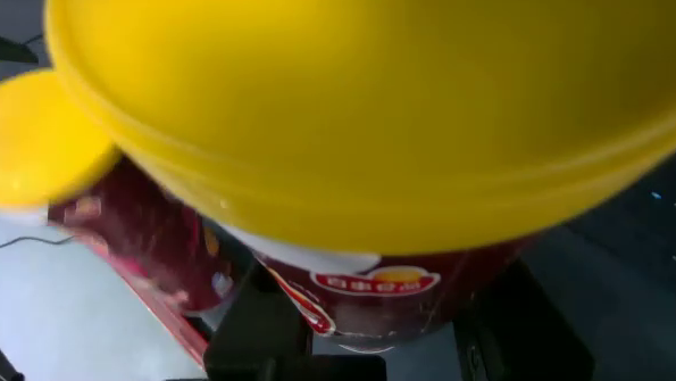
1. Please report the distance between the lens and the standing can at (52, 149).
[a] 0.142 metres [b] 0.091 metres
[a] 0.142 metres
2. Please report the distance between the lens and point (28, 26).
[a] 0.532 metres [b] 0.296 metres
[a] 0.532 metres
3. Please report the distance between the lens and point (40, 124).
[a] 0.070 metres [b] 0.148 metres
[b] 0.148 metres
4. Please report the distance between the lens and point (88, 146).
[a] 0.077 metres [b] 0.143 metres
[b] 0.143 metres
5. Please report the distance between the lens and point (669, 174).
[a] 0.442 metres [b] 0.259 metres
[b] 0.259 metres
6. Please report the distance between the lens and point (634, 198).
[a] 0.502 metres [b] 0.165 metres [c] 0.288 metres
[c] 0.288 metres
